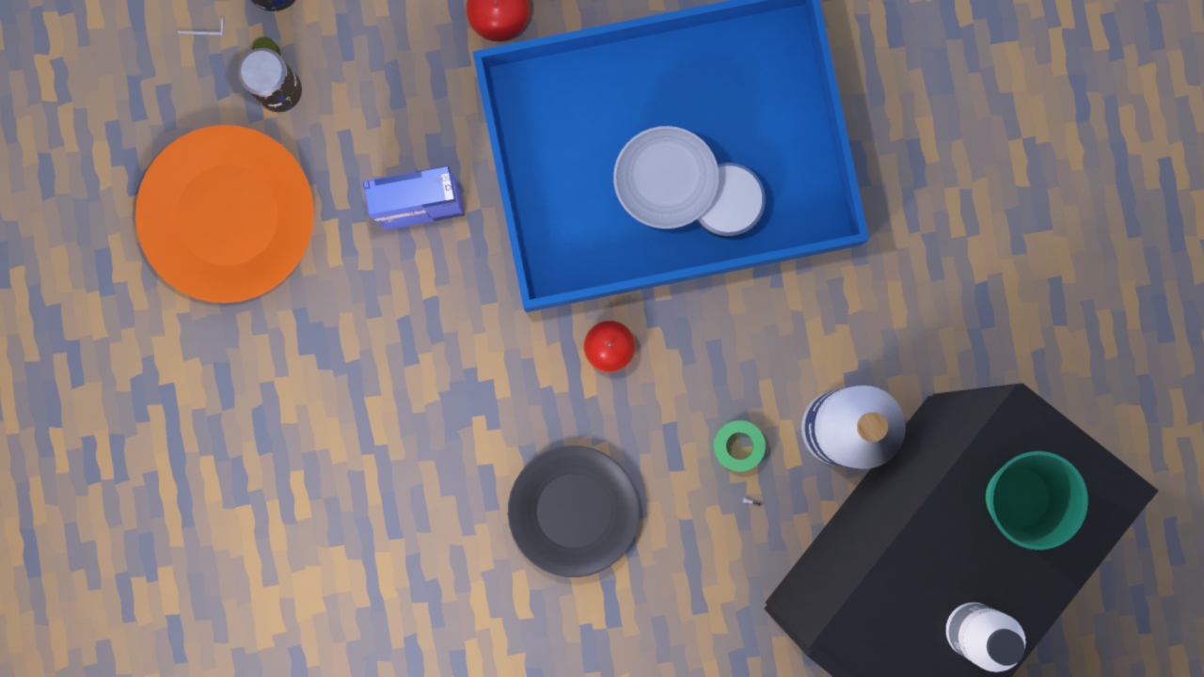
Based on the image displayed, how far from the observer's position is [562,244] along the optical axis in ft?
8.059

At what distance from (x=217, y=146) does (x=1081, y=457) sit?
108.4 cm

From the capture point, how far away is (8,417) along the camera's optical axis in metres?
2.451

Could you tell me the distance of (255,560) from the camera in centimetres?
244.3

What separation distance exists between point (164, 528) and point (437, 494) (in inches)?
12.64

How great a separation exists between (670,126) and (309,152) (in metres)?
0.429

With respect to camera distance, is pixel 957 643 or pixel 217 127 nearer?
pixel 957 643

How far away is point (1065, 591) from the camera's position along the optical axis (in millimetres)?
1923

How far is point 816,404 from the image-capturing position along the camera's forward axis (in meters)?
2.352

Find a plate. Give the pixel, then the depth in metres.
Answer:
(224, 213), 2.457 metres

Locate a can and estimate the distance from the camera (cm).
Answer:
(270, 80), 233.4 cm

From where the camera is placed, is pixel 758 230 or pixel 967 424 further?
pixel 758 230

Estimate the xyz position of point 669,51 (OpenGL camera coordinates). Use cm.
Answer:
(7.9, 33.7, -246.7)

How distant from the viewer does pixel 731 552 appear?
8.016ft

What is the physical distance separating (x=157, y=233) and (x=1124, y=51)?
115.3 centimetres

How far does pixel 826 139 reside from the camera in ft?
8.077

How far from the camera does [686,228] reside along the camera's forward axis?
245.7 centimetres

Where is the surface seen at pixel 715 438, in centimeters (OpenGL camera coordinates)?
(13.1, -11.6, -243.4)

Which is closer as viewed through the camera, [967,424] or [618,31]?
[967,424]
